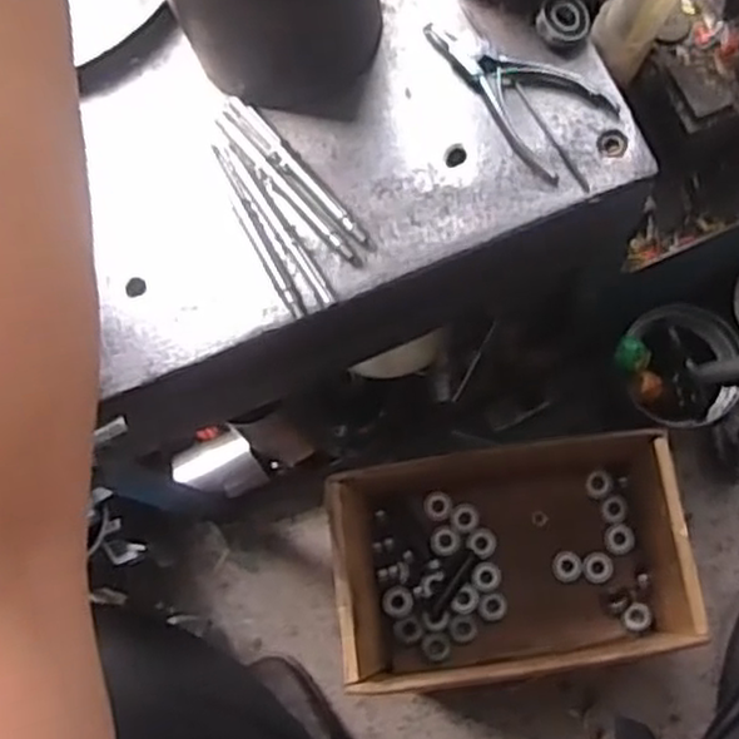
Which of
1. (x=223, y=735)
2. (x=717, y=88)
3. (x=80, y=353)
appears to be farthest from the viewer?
(x=717, y=88)

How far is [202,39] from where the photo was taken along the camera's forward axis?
553mm

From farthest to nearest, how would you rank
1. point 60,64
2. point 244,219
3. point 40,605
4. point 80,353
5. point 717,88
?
point 717,88
point 244,219
point 60,64
point 80,353
point 40,605

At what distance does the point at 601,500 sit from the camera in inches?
34.78

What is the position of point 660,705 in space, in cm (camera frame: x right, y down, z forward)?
(30.8, 35.6, 85.7)

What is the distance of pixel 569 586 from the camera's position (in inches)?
34.31

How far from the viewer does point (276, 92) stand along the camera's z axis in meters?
0.575

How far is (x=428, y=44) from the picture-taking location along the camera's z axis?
1.944 ft

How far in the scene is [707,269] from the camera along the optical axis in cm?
84.6

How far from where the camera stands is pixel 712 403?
2.547ft

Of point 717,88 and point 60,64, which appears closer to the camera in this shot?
point 60,64

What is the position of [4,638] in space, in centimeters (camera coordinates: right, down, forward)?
(-9.6, 7.2, 23.3)

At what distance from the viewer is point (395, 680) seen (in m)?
0.714

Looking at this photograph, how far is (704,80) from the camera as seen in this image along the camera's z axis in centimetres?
64.9

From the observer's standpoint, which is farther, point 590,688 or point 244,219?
point 590,688

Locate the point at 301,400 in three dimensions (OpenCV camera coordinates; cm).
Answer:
(-6.5, 3.1, 84.6)

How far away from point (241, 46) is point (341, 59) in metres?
0.065

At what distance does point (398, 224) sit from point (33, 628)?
0.372 meters

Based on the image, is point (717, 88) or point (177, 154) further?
point (717, 88)

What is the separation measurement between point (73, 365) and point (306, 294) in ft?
0.889

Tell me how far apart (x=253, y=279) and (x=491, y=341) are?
391 mm

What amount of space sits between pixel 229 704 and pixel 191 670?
0.103ft

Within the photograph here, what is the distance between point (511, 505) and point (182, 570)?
14.51 inches
